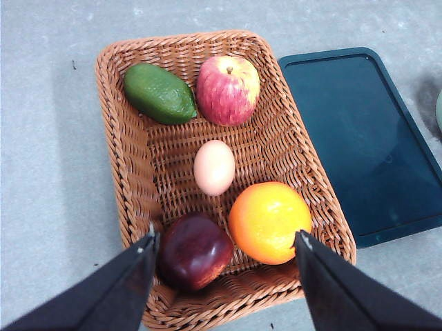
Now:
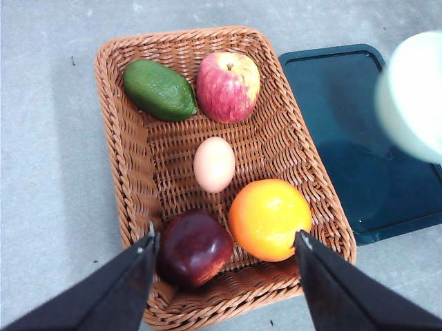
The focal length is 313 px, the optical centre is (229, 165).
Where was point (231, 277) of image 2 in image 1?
[231, 280]
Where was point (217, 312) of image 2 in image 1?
[218, 315]
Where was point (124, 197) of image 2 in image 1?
[125, 200]
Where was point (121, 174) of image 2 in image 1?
[121, 178]
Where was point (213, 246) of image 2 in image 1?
[213, 249]
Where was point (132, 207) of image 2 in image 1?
[133, 211]
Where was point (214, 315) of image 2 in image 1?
[214, 318]
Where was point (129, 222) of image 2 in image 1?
[129, 225]
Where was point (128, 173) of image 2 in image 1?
[128, 176]
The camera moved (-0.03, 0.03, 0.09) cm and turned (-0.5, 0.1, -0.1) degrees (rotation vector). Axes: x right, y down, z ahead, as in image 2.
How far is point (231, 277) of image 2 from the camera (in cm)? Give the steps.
Match in image 1: (231, 280)
Lens distortion: small
Without the rotation = (231, 280) rotated by (0.5, -0.1, 0.1) degrees = (230, 277)
Shift in x = 230 - 231 = -1 px, too small to triangulate
Depth by eye ≈ 29.9 cm
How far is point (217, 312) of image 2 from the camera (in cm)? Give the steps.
Match in image 1: (218, 315)
Lens distortion: small
Without the rotation = (218, 315) rotated by (0.5, -0.1, 0.1) degrees = (217, 312)
Shift in x = 217 - 217 = 0 px, too small to triangulate
Depth by eye ≈ 24.5 cm
